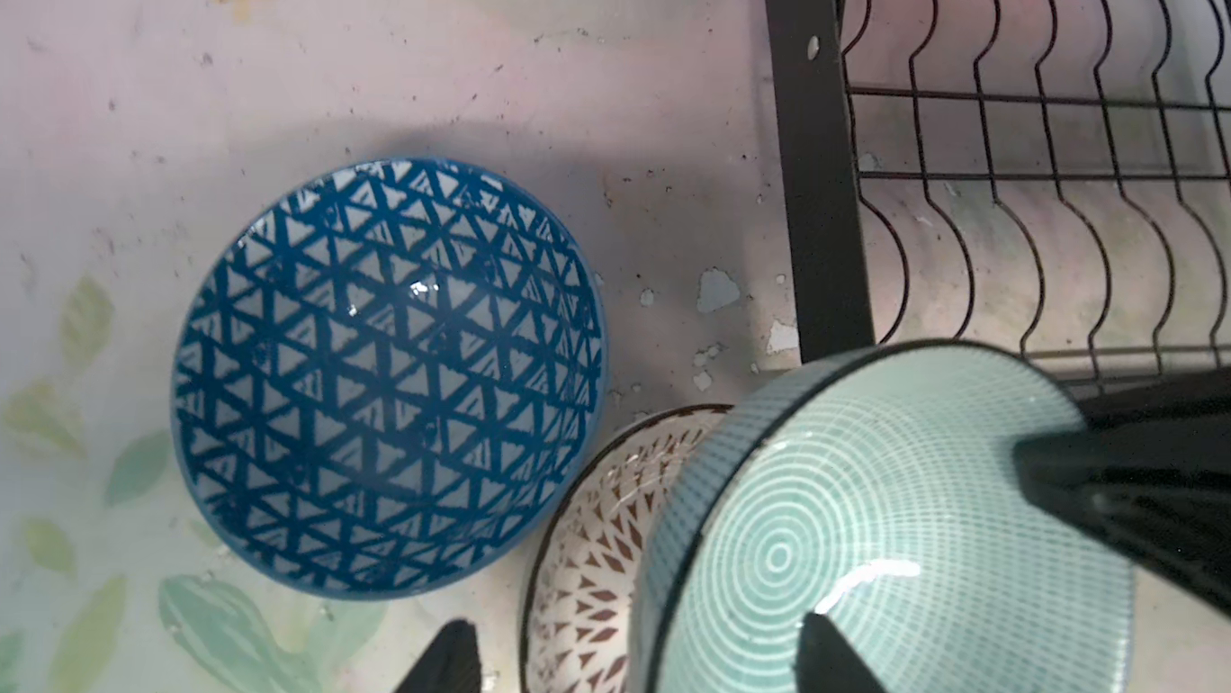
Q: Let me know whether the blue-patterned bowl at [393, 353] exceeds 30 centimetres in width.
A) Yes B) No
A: B) No
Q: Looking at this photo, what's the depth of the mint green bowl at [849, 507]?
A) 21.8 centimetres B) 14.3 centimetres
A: B) 14.3 centimetres
